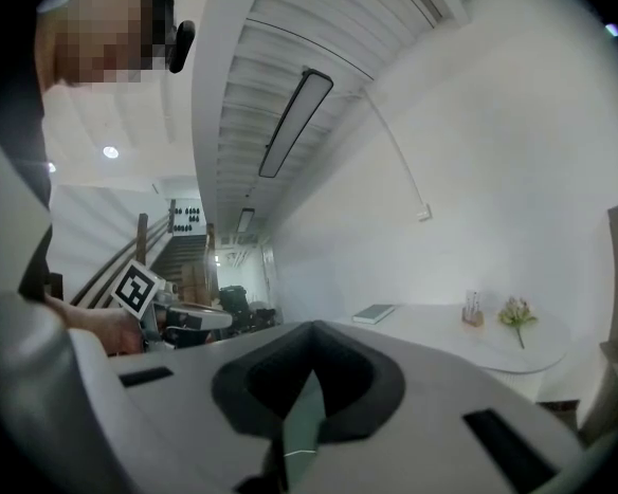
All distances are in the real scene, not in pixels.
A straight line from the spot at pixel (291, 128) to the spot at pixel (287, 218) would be 67 inches long.
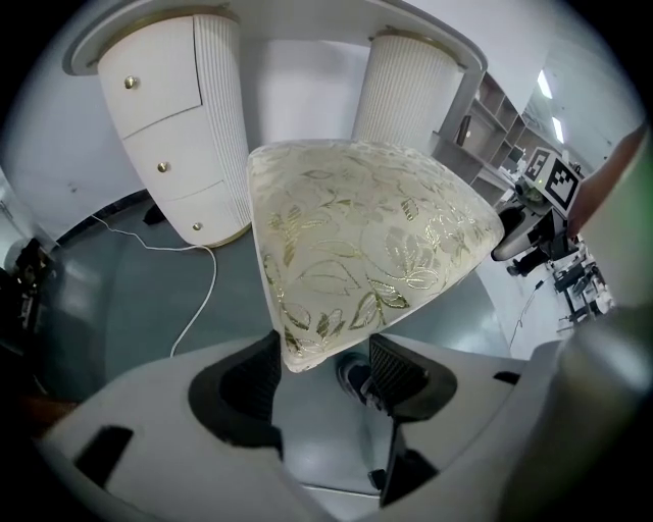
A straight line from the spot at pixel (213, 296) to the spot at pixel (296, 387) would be 15 inches long.
